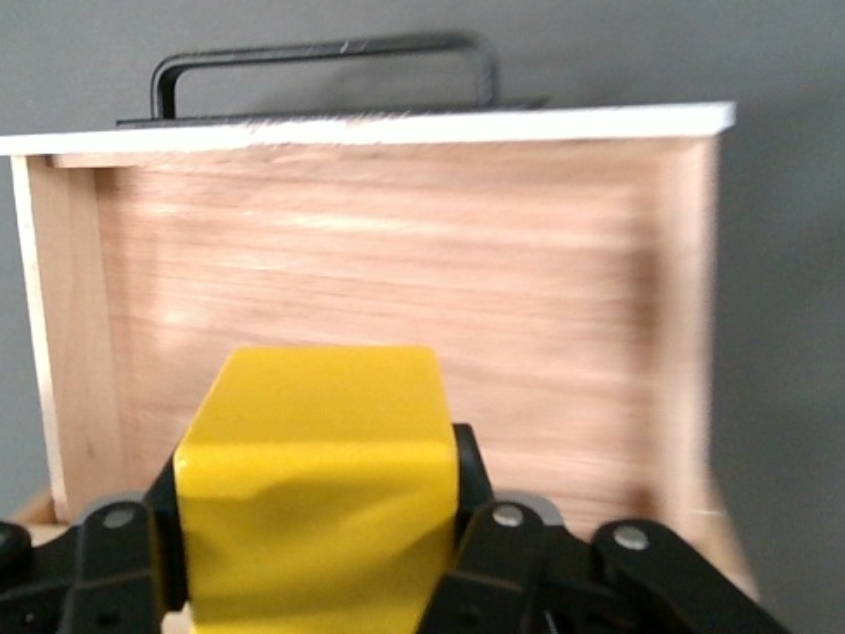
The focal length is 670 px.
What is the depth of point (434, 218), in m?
0.33
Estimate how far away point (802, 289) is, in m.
0.40
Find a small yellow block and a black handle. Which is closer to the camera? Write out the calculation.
Small yellow block: at (315, 456), depth ≈ 11.6 cm
Black handle: at (469, 45), depth ≈ 28.4 cm
Comparison: 11.6 < 28.4
Closer: small yellow block
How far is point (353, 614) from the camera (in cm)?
12.5
